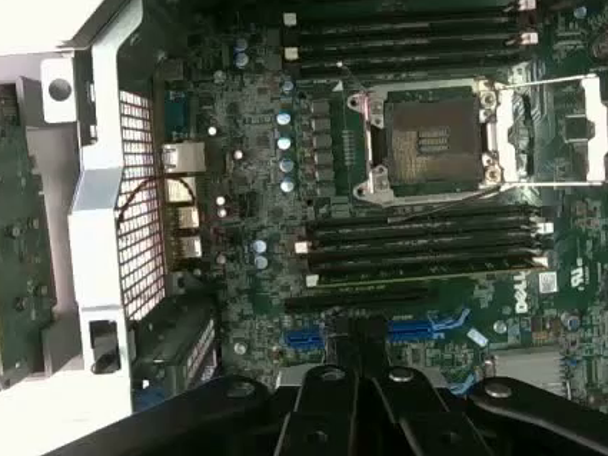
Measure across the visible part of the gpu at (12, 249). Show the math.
True size ~ 16.3 cm
Edge pixels: (2, 85), (21, 379)
Size in pixels = sqrt((21 - 2)**2 + (379 - 85)**2) = 295 px
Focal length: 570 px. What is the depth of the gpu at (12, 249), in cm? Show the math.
Distance from the camera = focal length * true size / size in pixels = 570 * 16.3 / 295 = 31.5 cm
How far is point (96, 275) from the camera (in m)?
0.200
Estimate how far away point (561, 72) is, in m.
0.352
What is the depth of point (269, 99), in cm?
34.9
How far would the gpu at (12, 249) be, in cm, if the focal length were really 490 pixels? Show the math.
Distance from the camera = focal length * true size / size in pixels = 490 * 16.3 / 295 = 27.1 cm
